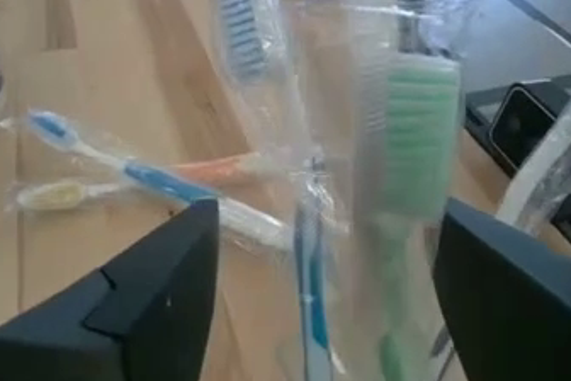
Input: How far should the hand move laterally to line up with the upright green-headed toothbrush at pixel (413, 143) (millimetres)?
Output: right by 17
